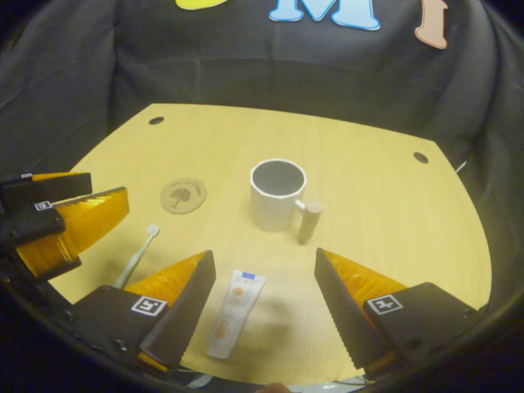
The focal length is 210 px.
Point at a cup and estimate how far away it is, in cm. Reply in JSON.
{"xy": [276, 174], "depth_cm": 29.7}
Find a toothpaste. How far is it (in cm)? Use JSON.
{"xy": [245, 286], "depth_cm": 23.5}
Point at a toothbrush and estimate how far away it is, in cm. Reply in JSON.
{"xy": [153, 229], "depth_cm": 29.9}
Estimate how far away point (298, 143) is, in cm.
49.9
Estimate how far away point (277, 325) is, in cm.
19.8
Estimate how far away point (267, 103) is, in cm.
66.0
